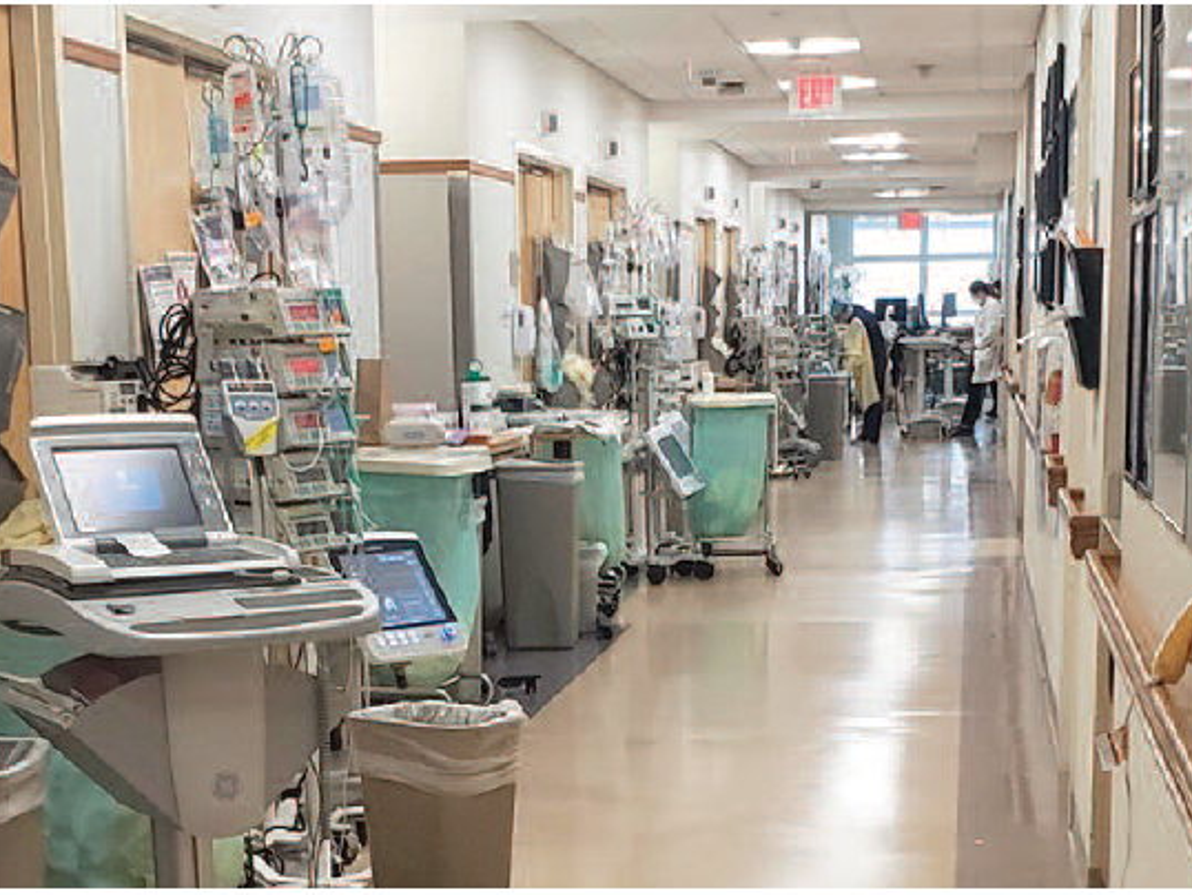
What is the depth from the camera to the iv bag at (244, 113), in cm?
452.0
